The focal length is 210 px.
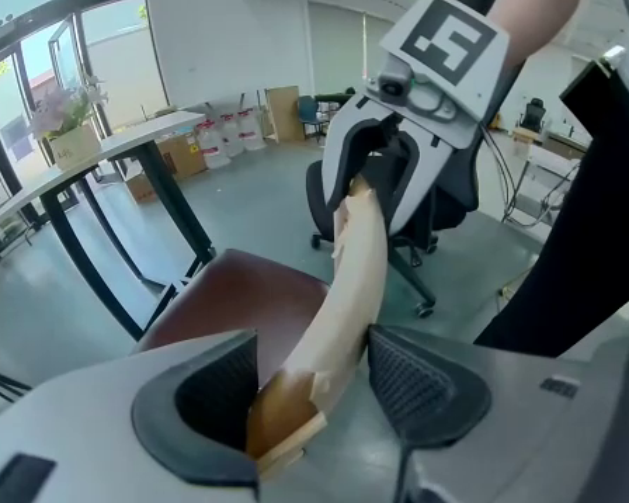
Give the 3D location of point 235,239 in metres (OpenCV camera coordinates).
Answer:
(-0.493, -0.069, 1.262)

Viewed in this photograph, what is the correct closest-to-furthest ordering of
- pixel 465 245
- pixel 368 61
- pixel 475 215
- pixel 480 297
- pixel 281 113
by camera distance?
pixel 480 297
pixel 465 245
pixel 475 215
pixel 281 113
pixel 368 61

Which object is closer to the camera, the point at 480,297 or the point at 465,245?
the point at 480,297

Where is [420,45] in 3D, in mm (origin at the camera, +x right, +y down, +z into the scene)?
(77, -143, 99)

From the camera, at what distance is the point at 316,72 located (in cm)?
298.2

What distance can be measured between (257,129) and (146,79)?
5.692ft

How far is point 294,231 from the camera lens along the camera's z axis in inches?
50.76

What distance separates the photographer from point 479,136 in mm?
428

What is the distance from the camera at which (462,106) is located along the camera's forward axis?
11.7 cm

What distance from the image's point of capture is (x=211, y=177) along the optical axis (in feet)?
6.513

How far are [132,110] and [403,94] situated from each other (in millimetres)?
3493

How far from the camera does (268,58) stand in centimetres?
236.5

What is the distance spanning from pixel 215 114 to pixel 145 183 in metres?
1.248

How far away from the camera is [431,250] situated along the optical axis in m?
1.028

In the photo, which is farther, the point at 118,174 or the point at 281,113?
the point at 281,113

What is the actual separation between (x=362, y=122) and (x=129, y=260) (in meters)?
1.298

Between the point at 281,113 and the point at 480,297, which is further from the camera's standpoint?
the point at 281,113

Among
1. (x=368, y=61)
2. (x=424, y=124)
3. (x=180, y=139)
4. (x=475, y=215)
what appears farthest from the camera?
(x=368, y=61)

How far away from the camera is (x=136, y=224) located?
4.880 ft

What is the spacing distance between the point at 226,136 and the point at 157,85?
1344 mm

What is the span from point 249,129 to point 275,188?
132.9 cm

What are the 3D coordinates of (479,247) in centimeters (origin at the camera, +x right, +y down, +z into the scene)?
(92.3, -0.1, 101.3)

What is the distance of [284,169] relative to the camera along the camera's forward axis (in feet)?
6.592
